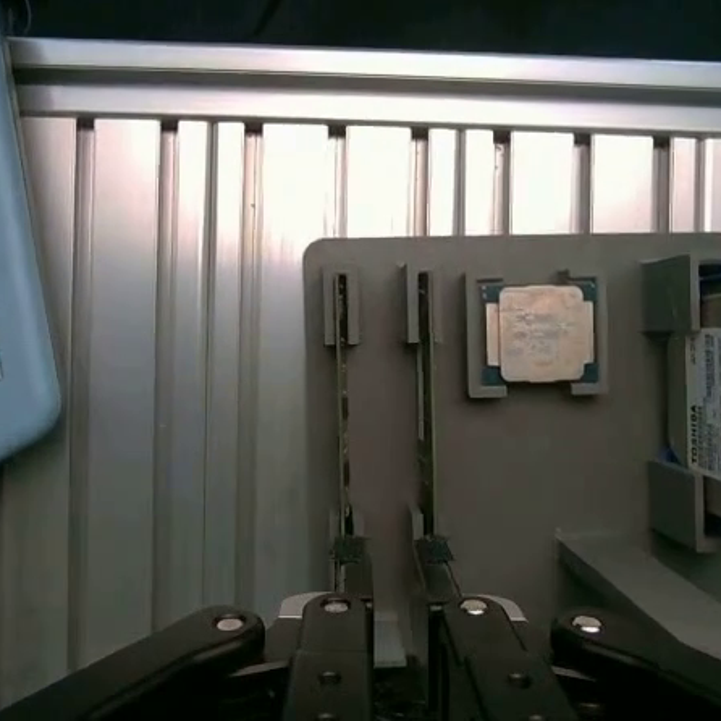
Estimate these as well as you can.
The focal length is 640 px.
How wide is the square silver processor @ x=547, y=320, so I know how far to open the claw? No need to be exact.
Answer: 5 centimeters
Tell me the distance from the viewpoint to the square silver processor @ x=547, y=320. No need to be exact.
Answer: 29 centimeters
